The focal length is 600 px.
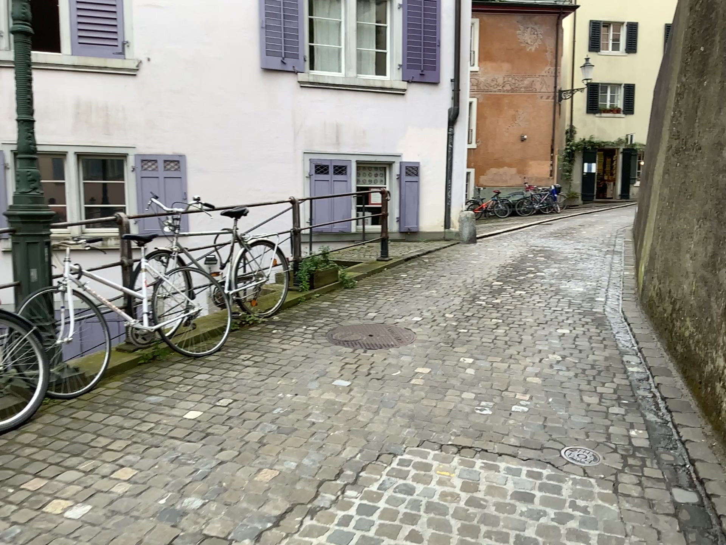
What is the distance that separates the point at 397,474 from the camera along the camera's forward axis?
2680 millimetres

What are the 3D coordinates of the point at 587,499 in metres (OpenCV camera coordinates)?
(0.95, 0.94, 2.49)

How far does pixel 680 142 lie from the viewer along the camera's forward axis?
4.09 metres

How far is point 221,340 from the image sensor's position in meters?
4.52

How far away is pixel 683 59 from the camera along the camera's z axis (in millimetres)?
4008

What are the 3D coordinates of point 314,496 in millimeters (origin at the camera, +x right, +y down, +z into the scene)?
(-175, 927, 2498)

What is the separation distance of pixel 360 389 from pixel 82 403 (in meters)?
1.58

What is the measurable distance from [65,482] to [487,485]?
1.81 metres

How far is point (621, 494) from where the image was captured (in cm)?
253

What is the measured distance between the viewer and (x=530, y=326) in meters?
4.94

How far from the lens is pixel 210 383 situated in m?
3.72

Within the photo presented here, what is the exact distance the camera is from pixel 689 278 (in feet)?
12.1

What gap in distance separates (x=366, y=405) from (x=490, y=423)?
2.26 feet

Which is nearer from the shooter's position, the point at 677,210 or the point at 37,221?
the point at 37,221

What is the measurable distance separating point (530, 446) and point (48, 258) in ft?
9.41

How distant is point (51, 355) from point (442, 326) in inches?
114

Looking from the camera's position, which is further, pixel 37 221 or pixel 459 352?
pixel 459 352

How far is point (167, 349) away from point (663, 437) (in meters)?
3.19

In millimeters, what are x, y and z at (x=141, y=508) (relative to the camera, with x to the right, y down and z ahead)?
(-860, 939, 2410)

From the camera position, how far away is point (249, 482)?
261 centimetres
